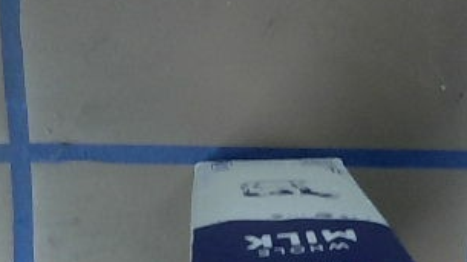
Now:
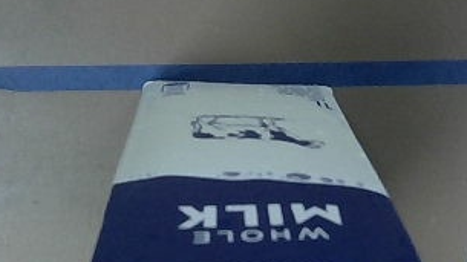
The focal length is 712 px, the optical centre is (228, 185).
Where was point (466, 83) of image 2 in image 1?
[456, 168]
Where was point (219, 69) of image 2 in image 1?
[266, 151]
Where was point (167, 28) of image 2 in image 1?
[228, 118]
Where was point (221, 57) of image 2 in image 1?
[267, 142]
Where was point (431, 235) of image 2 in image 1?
out of view
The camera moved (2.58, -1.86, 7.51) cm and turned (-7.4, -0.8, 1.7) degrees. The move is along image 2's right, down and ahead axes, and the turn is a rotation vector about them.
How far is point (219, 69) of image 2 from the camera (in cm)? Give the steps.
Same point in image 1: (266, 151)
Lens distortion: small
With the camera's turn undone = (266, 151) rotated by (7.4, 0.8, -1.7) degrees = (274, 56)
Shift in x = 274 − 219 = 55 px
Pixels from centre = 274 − 228 = 46 px
Depth = (focal length × move right − pixels from centre × move ahead) ÷ shift = (712 × 2.58 − 46 × 7.51) ÷ 55 = (1836.96 − 345.46) ÷ 55 = 1491.5 ÷ 55 = 27.1 cm
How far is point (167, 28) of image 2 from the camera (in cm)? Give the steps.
Same point in image 1: (228, 118)
Lens distortion: small
With the camera's turn undone = (228, 118) rotated by (7.4, 0.8, -1.7) degrees = (235, 23)
Shift in x = 235 − 167 = 68 px
Pixels from centre = 235 − 228 = 7 px
Depth = (focal length × move right − pixels from centre × move ahead) ÷ shift = (712 × 2.58 − 7 × 7.51) ÷ 68 = (1836.96 − 52.57) ÷ 68 = 1784.39 ÷ 68 = 26.2 cm
